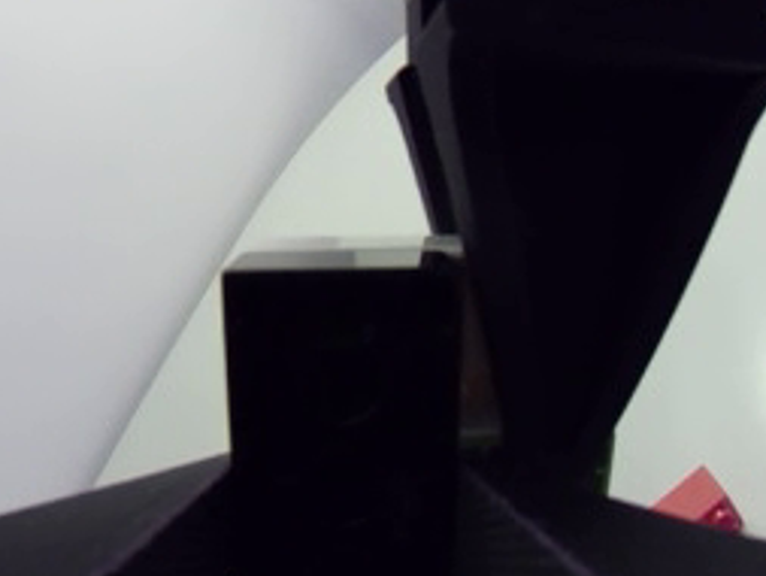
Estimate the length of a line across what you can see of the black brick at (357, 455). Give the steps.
Actual span ≈ 2.9 cm
Endpoints: (234, 459), (452, 452)
Span in the image = √((452 − 234)² + (459 − 452)²) = 218 px
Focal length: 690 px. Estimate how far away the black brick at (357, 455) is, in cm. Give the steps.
Distance from the camera = focal length × actual span / span in the image = 690 × 2.9 / 218 = 9.2 cm
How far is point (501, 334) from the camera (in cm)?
9.2
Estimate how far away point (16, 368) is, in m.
0.66
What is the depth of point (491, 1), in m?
0.07
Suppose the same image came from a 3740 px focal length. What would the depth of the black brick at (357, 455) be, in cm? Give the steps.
Distance from the camera = focal length × actual span / span in the image = 3740 × 2.9 / 218 = 49.8 cm
